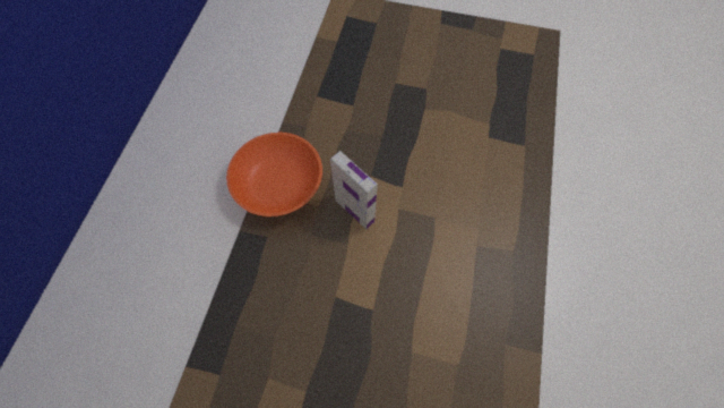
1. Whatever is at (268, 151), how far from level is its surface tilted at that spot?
46 degrees
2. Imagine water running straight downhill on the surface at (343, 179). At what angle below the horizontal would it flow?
89 degrees
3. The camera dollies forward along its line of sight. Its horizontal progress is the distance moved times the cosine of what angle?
65 degrees
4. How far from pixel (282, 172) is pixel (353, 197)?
10 cm
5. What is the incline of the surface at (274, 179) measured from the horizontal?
0 degrees
